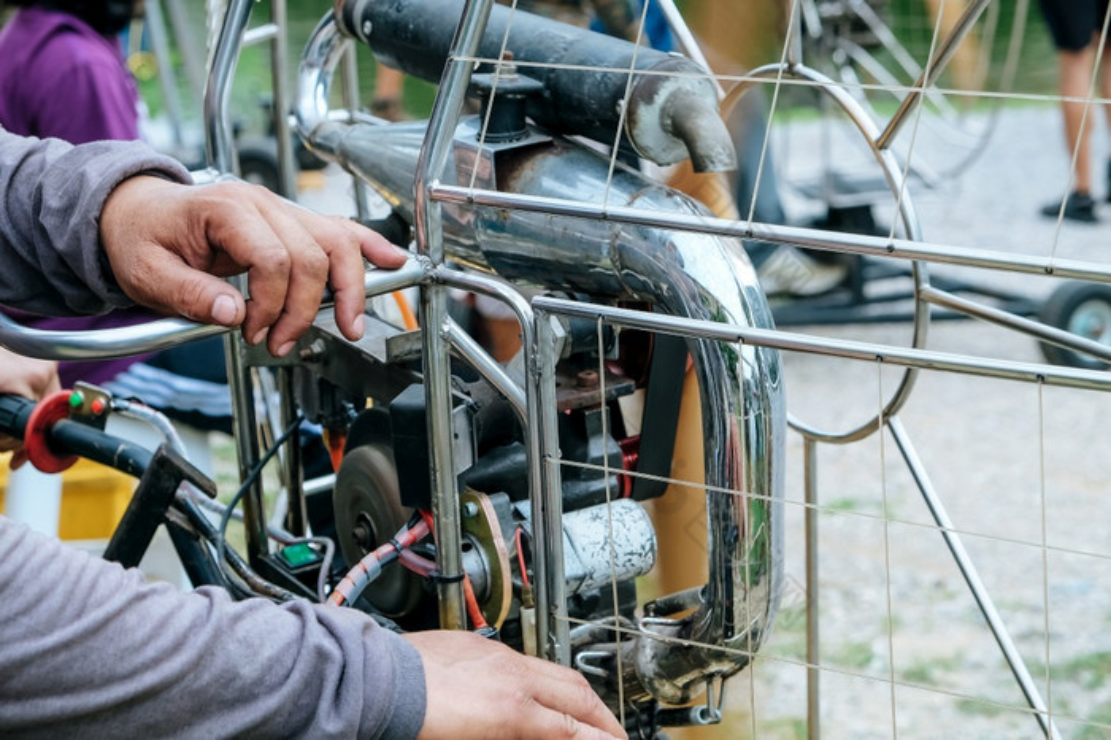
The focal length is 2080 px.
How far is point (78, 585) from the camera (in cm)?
160.9
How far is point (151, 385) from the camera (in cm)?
315.2
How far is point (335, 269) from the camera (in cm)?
179.0
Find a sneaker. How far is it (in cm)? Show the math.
Location: (799, 273)
Edges: (756, 272), (848, 275)
Apparent span = √((848 - 756)² + (275 - 272)²) = 92 px
Physical span ≈ 22.0 cm
Depth = focal length · physical span / apparent span = 2080 · 22.0 / 92 = 497.4 cm
